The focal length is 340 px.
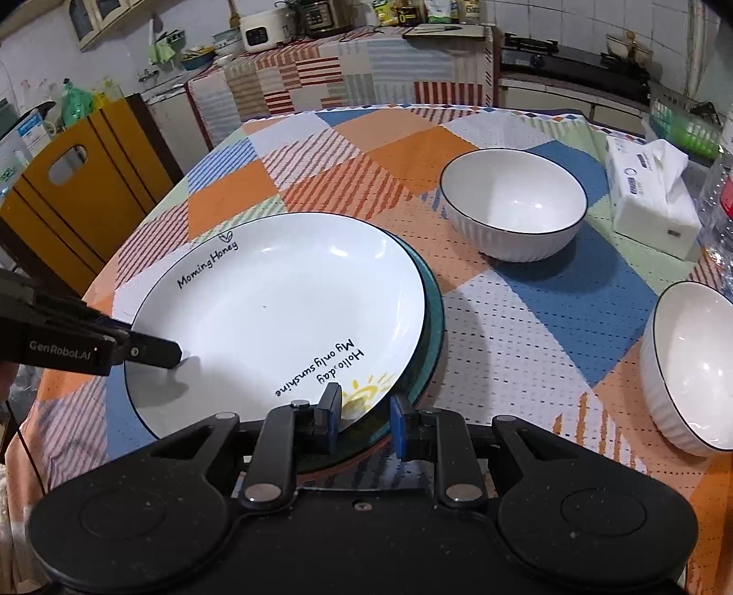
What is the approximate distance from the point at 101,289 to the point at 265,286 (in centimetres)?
32.1

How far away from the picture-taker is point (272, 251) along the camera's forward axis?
0.802ft

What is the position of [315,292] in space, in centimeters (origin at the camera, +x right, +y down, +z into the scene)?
(-3.1, -1.6, 22.0)

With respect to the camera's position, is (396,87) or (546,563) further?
(396,87)

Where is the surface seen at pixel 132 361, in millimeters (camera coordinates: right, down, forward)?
(-136, 26, 167)

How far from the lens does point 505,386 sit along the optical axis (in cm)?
21.1

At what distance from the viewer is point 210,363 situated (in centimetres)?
20.4

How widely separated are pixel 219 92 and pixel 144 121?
0.98 m

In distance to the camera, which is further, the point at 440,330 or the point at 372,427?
the point at 440,330

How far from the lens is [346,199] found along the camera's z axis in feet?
1.17

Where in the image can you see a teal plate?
[433, 320]

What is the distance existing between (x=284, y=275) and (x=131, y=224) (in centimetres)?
57.5

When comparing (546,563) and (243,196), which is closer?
(546,563)

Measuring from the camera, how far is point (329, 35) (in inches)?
43.25

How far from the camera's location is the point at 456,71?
3.077 feet

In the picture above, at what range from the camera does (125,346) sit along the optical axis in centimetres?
15.7

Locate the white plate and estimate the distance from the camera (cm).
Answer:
(280,316), 21.8 cm

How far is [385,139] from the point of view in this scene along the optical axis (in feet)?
1.39

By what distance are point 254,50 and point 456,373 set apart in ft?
5.52
